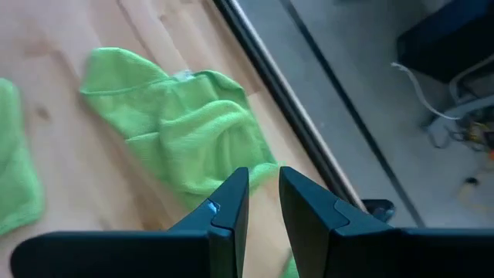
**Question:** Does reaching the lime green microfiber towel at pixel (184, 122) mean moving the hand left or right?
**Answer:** left

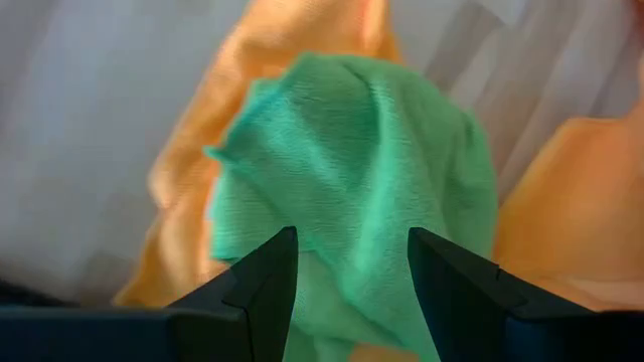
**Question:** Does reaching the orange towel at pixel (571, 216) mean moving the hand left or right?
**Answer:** right

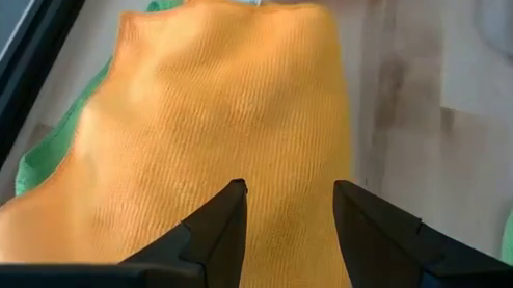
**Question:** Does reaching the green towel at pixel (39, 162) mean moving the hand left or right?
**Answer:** left

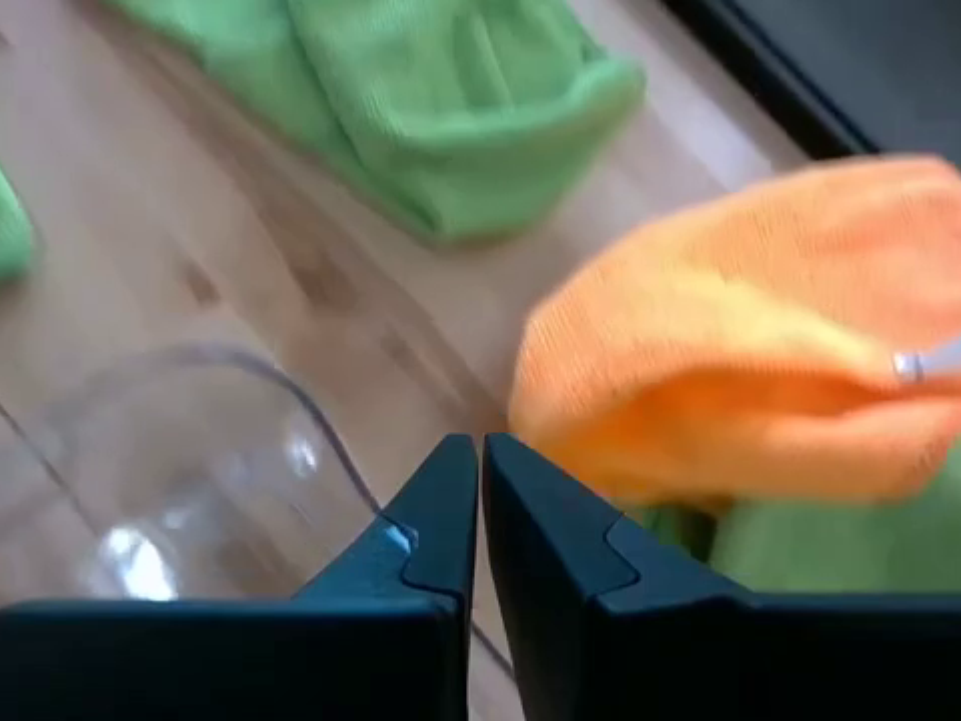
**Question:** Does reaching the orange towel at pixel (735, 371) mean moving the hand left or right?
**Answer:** right

